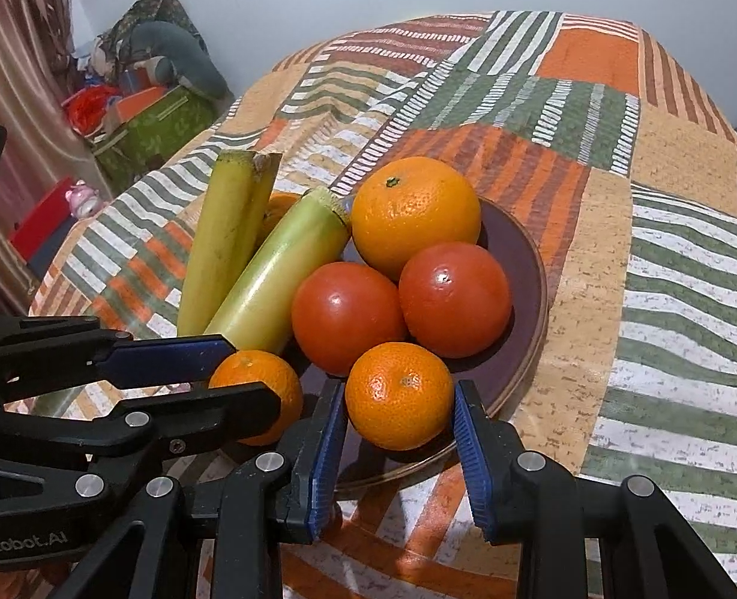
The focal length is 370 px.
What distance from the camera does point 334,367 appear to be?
146 mm

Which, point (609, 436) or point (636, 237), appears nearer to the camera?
point (609, 436)

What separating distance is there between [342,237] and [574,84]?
0.954ft

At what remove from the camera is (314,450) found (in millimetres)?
82

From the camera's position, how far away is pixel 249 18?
1.060 metres

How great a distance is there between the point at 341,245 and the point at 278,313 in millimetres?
46

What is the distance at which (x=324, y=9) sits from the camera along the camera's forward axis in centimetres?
98.8

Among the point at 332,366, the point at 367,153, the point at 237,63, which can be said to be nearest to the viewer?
the point at 332,366

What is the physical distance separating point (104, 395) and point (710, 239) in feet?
1.341

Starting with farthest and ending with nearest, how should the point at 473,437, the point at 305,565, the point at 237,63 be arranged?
the point at 237,63, the point at 305,565, the point at 473,437

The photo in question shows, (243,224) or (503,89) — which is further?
(503,89)

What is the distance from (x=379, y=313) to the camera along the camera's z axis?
0.141 metres

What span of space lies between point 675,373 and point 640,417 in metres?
0.025

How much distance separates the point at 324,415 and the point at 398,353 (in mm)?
29

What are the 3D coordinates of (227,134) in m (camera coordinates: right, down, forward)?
(-0.196, -0.224, 0.447)

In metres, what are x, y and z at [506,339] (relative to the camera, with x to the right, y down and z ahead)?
(0.055, 0.016, 0.141)

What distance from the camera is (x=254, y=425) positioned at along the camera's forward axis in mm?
109

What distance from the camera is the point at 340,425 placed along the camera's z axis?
103 millimetres

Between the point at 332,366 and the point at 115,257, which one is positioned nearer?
the point at 332,366

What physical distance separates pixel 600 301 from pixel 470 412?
10.1cm

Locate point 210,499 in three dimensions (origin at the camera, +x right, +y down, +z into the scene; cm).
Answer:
(-3.5, 4.3, 6.8)

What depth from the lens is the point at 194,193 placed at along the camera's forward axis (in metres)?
0.381

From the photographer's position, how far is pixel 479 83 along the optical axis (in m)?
0.326
